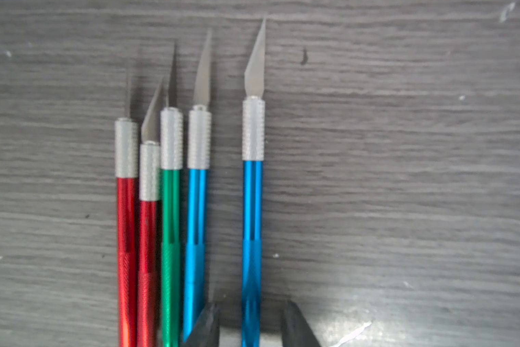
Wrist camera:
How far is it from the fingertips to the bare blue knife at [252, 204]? 1.8 inches
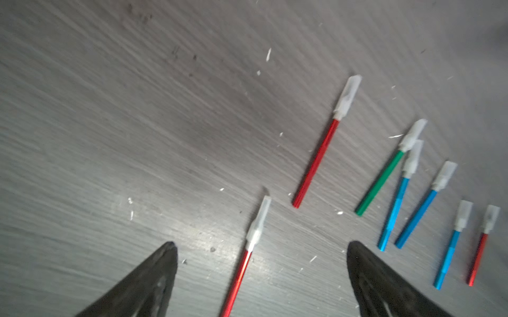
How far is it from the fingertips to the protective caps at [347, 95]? 6.6 inches
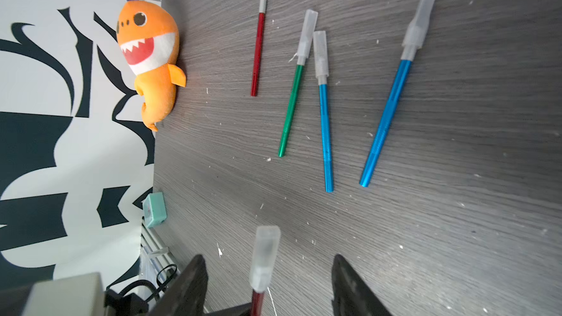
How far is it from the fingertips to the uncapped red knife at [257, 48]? 9.4 inches
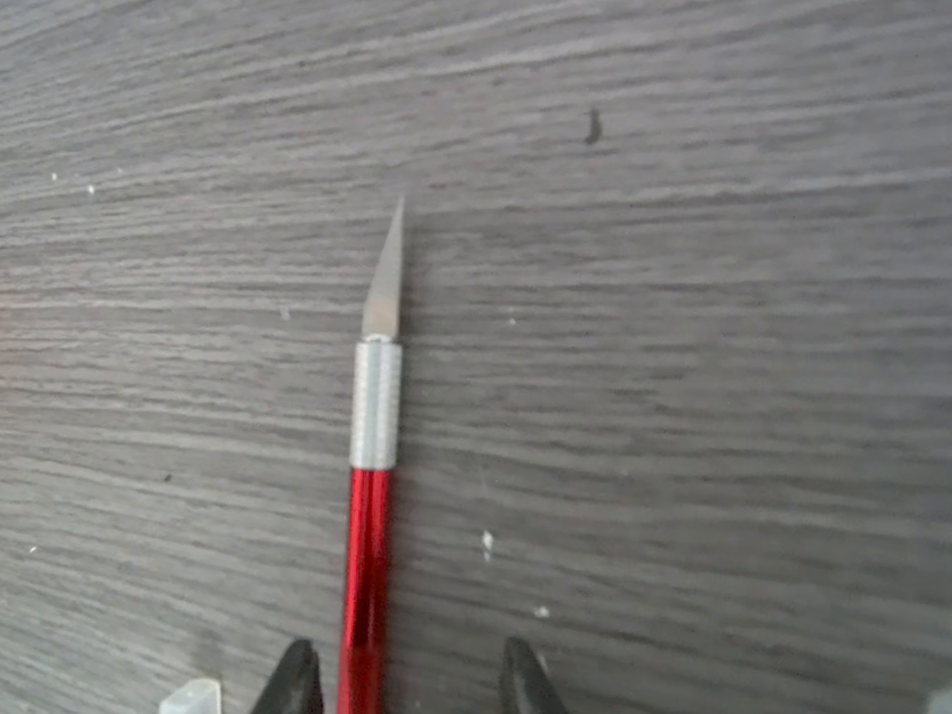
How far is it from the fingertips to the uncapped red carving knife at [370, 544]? 0.8 inches
